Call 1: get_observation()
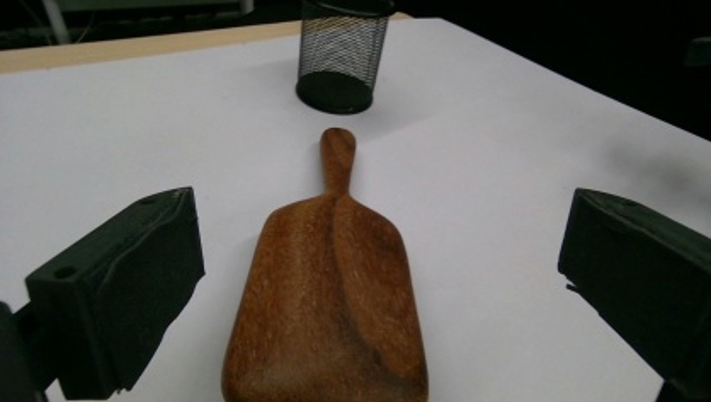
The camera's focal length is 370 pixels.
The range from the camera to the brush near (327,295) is 6.5 in.
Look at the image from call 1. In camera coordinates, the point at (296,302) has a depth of 6.3 in.
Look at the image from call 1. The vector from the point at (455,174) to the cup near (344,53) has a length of 5.7 in.
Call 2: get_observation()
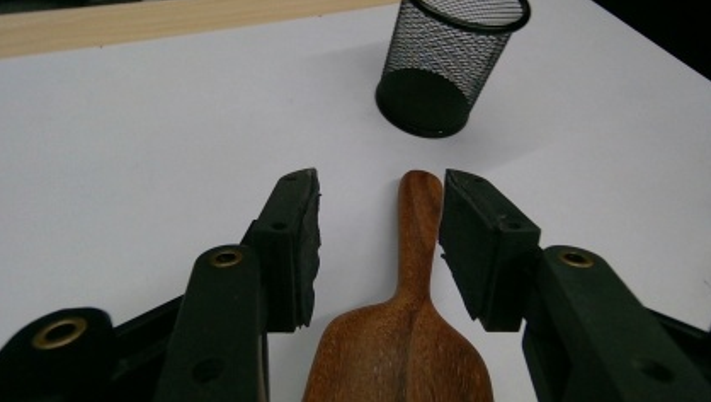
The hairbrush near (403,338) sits 6.5 in from the camera.
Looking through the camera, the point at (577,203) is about 11.3 in away.
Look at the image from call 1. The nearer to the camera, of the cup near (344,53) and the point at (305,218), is the point at (305,218).
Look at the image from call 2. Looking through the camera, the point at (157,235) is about 8.5 in away.
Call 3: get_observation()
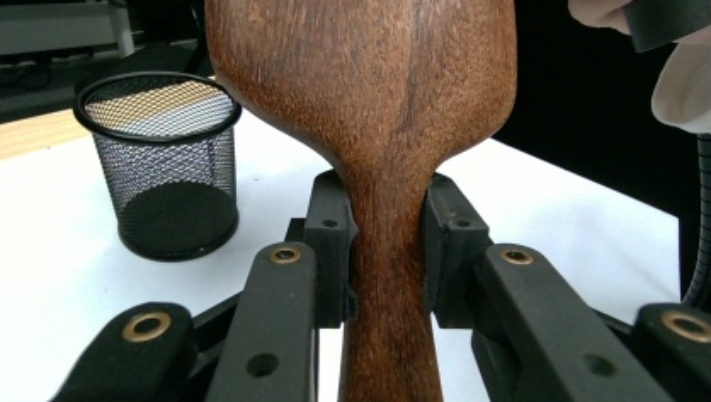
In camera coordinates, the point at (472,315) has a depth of 3.1 in.
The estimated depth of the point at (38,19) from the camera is 52.2 in.
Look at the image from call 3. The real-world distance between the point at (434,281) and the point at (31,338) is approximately 9.1 in.
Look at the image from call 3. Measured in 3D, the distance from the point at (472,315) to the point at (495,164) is 15.7 in.
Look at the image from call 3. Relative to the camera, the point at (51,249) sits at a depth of 9.5 in.
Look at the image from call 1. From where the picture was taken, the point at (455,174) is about 13.0 in away.
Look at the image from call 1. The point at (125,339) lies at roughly 2.5 in from the camera.
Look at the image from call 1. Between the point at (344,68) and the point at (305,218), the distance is 7.4 in.
